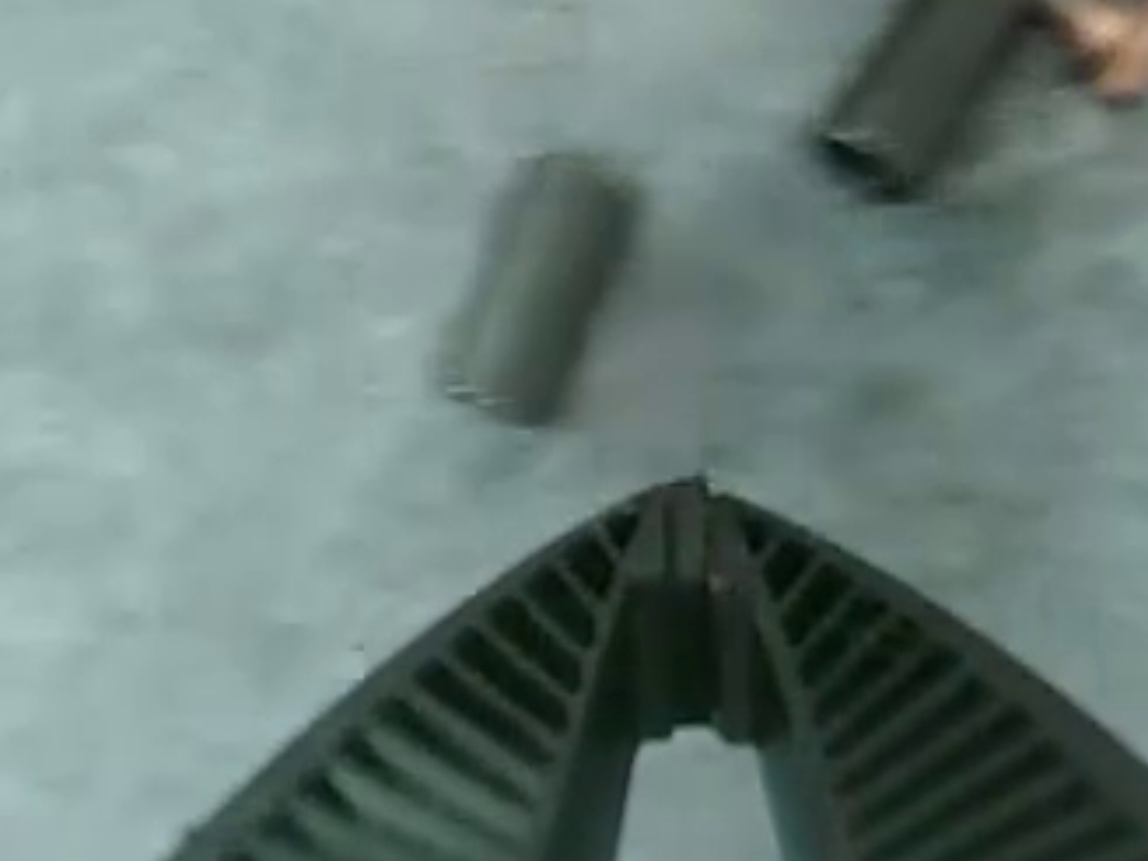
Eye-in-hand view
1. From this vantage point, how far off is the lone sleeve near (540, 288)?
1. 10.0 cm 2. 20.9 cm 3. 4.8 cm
2. 20.9 cm
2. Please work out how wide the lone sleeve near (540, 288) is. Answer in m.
0.018 m
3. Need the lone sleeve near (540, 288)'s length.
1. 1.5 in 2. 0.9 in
1. 1.5 in
